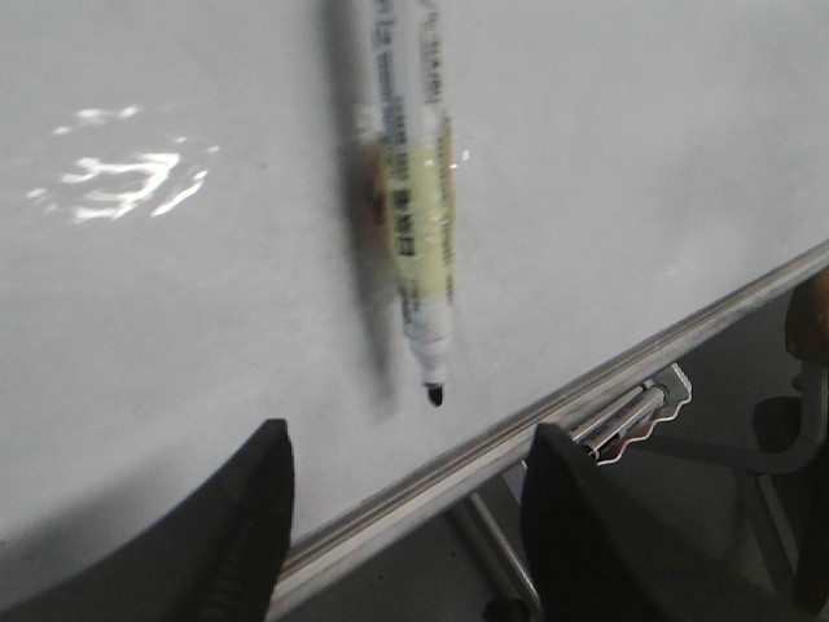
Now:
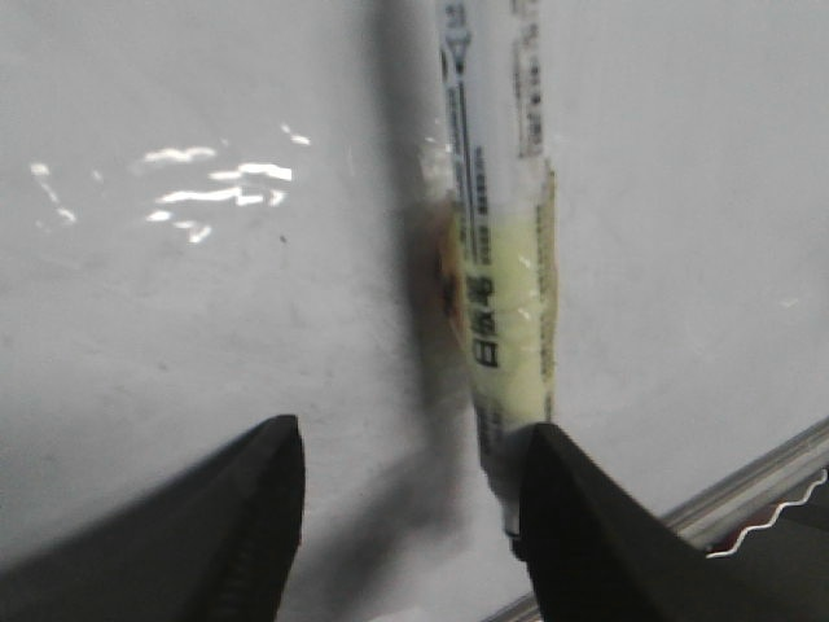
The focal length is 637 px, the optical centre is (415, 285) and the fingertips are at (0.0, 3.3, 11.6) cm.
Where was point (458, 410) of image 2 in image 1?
[387, 302]
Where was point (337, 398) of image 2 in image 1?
[300, 289]
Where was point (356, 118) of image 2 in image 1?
[312, 78]
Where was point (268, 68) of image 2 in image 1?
[252, 41]
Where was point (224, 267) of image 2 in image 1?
[222, 185]
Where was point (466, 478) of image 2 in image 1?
[396, 357]
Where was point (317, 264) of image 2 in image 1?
[286, 186]
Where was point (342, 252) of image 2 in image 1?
[303, 177]
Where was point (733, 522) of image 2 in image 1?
[599, 404]
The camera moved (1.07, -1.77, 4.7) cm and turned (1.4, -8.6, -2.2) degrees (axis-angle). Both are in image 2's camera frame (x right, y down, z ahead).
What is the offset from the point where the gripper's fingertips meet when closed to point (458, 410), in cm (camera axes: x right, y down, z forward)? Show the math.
Match in image 1: (387, 302)
Lens distortion: small
With the camera's turn undone = (387, 302) rotated by (-1.4, 8.6, 2.2) degrees = (482, 318)
Parallax in y = 318 - 410 = -92 px
Pixels from centre = 318 - 285 = 33 px
Depth = (focal length * move down - pixels from centre * move ahead) / parallax = (637 * (-1.77) - 33 * 4.7) / (-92) = (-1127.49 - 155.1) / (-92) = -1282.59 / (-92) = 13.9 cm
Right of the camera = (x - centre x) * depth / focal length = (458 - 415) * 13.9 / 637 = 0.9 cm
Down from the camera = (y - centre y) * depth / focal length = (410 - 285) * 13.9 / 637 = 2.7 cm
Offset = (right, down, depth) - fingertips = (0.9, 2.7, 13.9) - (0.0, 3.3, 11.6) = (0.9, -0.6, 2.3) cm
Between the fingers? no
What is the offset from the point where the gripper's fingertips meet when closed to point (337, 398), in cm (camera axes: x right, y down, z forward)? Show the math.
Match in image 1: (300, 289)
Lens distortion: small
With the camera's turn undone = (300, 289) rotated by (-1.4, 8.6, 2.2) degrees = (396, 302)
Parallax in y = 302 - 398 = -96 px
Pixels from centre = 302 - 285 = 17 px
Depth = (focal length * move down - pixels from centre * move ahead) / parallax = (637 * (-1.77) - 17 * 4.7) / (-96) = (-1127.49 - 79.9) / (-96) = -1207.39 / (-96) = 12.6 cm
Right of the camera = (x - centre x) * depth / focal length = (337 - 415) * 12.6 / 637 = -1.5 cm
Down from the camera = (y - centre y) * depth / focal length = (398 - 285) * 12.6 / 637 = 2.2 cm
Offset = (right, down, depth) - fingertips = (-1.5, 2.2, 12.6) - (0.0, 3.3, 11.6) = (-1.5, -1.1, 1.0) cm
Between the fingers? maybe
